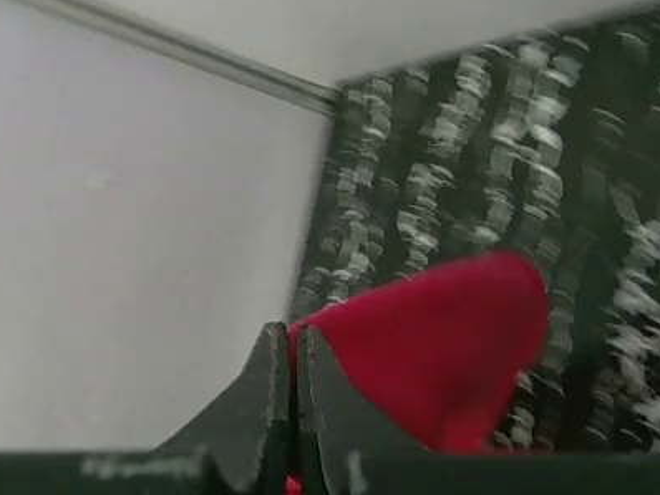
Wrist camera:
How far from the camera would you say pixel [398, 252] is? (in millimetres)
726 millimetres
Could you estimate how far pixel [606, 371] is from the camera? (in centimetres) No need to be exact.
50 centimetres
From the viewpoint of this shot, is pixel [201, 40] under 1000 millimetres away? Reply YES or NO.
YES
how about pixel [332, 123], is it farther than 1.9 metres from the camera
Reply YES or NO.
NO
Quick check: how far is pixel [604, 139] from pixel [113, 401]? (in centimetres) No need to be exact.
65 centimetres
